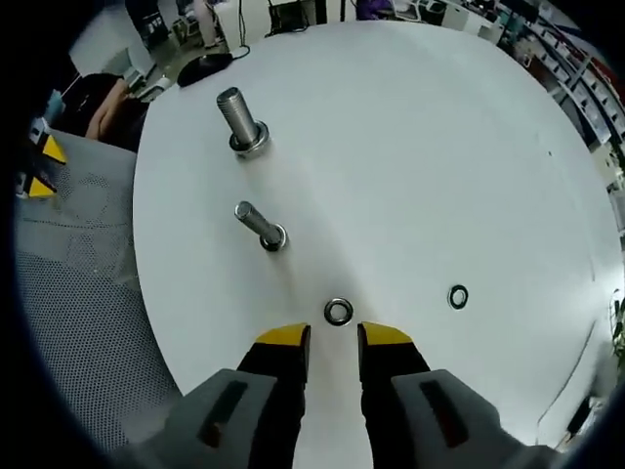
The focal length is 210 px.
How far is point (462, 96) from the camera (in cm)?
19.2
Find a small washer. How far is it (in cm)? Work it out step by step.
Position in the image: (337, 302)
Edges: (324, 312), (353, 312)
Size in pixels = 353 - 324 = 29 px
True size ~ 1.9 cm
Distance = focal length * true size / size in pixels = 210 * 1.9 / 29 = 13.8 cm
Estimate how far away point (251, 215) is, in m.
0.093
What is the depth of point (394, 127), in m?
0.173
